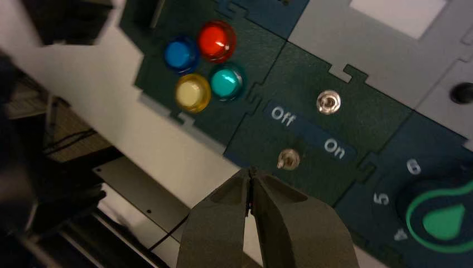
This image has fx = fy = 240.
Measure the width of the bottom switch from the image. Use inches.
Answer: 0.7
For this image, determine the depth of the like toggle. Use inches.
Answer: 6.7
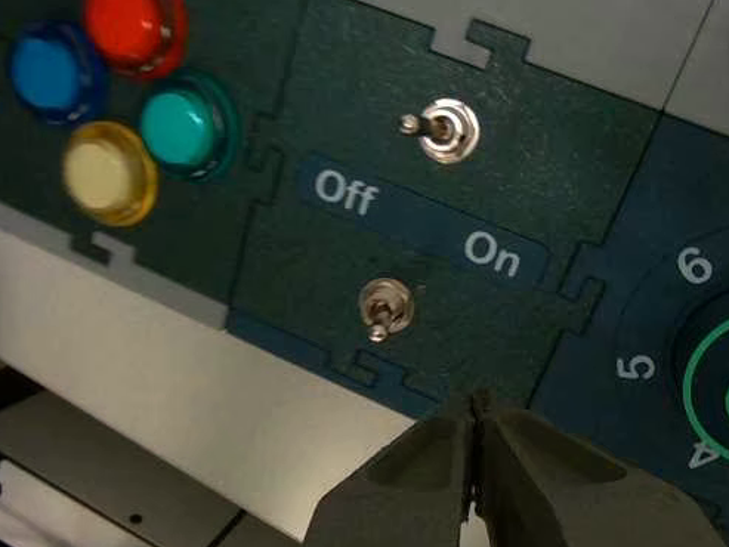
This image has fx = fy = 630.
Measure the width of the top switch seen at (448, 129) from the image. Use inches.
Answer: 0.7
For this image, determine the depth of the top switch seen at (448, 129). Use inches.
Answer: 6.7
